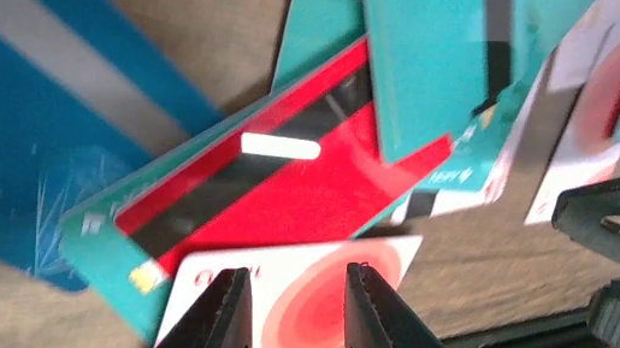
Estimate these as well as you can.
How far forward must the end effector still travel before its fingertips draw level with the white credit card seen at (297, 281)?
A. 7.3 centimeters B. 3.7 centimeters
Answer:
B
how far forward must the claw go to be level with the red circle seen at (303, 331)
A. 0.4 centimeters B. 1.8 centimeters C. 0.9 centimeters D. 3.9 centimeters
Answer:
D
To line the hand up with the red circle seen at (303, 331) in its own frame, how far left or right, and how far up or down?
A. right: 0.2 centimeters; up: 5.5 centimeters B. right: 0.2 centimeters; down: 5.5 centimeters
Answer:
B
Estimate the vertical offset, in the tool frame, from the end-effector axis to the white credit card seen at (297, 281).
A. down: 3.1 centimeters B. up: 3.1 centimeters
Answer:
A
